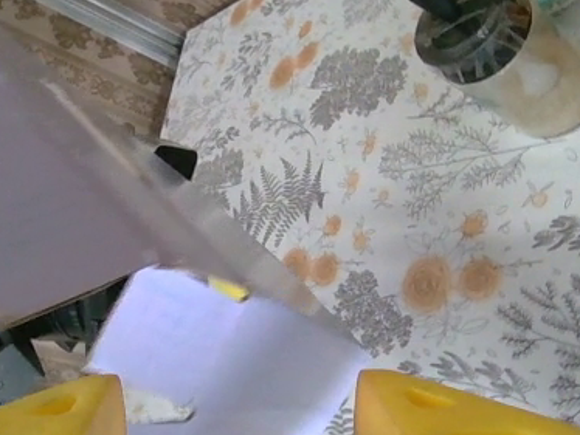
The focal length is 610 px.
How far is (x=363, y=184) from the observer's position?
0.53 m

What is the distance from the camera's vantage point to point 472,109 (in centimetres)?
46.4

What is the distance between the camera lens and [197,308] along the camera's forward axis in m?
0.12

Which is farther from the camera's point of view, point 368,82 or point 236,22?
point 236,22

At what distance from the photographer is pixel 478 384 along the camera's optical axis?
0.40m

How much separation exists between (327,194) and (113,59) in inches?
21.03

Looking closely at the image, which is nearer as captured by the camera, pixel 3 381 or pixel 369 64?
pixel 3 381

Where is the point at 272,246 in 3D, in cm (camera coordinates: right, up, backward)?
(-1.8, -2.8, -59.6)

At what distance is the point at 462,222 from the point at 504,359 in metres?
0.10

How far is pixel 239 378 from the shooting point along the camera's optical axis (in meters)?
0.14

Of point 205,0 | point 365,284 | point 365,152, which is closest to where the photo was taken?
point 365,284

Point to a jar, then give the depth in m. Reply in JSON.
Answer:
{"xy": [503, 54], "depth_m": 0.336}

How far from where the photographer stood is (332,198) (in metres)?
0.55

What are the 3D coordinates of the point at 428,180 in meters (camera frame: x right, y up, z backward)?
(0.105, 0.029, -0.476)

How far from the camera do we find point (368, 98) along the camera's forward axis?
55.6 centimetres

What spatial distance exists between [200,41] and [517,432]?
0.86 m

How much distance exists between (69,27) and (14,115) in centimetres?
85.8

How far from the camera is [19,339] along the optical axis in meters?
0.38
